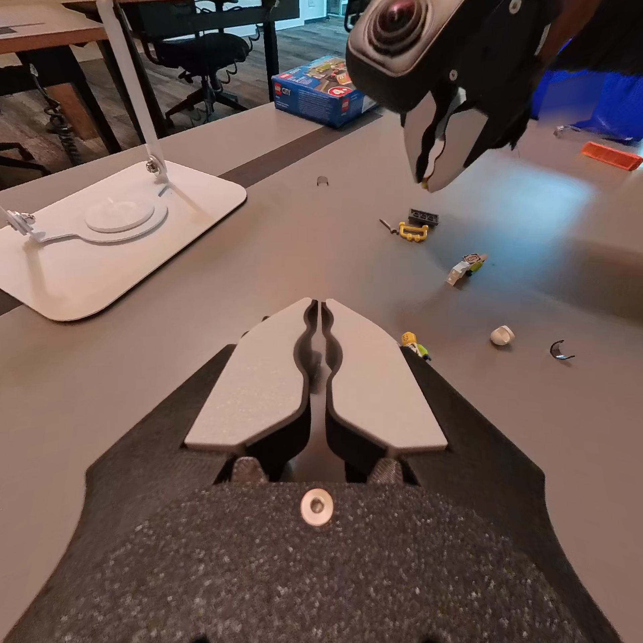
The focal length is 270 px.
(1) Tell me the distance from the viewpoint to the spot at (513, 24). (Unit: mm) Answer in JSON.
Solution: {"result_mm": 142}
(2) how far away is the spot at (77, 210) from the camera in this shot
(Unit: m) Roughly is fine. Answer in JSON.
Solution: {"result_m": 0.28}
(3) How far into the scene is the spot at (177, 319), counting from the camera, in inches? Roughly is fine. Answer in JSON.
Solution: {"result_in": 8}
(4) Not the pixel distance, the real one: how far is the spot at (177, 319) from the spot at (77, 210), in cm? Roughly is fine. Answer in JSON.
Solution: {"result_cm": 19}
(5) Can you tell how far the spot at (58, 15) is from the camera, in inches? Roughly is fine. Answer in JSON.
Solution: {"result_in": 42}
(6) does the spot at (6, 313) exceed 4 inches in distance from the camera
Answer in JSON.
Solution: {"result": true}
